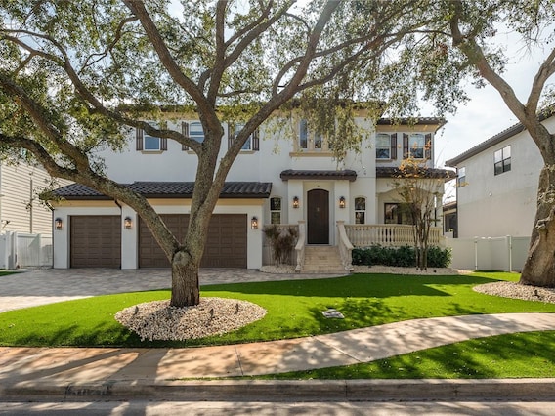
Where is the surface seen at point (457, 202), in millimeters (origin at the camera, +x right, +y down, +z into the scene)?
(13202, -394, 27191)

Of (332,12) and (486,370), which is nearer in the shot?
(486,370)

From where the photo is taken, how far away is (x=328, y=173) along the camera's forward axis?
18.3 metres

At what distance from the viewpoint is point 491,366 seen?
5.26 metres

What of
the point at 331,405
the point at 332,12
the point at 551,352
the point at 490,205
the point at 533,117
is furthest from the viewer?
the point at 490,205

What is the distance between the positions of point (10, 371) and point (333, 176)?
1501cm

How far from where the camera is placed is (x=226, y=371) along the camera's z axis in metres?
5.20

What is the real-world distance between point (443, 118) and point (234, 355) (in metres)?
9.74

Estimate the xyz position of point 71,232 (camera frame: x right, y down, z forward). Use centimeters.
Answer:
(-990, 120, 1766)

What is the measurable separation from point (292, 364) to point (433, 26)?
31.0 feet

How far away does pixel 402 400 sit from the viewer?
4.61 m

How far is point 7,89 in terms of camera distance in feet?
23.8

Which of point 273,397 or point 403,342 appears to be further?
point 403,342

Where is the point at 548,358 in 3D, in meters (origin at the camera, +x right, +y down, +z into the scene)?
(4.02, 2.24, 5.52)

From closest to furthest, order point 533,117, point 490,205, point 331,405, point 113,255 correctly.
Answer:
point 331,405 < point 533,117 < point 113,255 < point 490,205

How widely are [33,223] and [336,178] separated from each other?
19777 millimetres

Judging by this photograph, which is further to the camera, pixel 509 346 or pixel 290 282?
pixel 290 282

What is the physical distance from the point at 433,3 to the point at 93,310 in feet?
35.5

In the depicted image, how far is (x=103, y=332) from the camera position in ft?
22.9

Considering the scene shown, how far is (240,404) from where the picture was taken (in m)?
4.50

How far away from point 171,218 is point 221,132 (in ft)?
33.2

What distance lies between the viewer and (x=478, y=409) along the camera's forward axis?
4358 mm

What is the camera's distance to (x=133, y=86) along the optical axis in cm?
1035
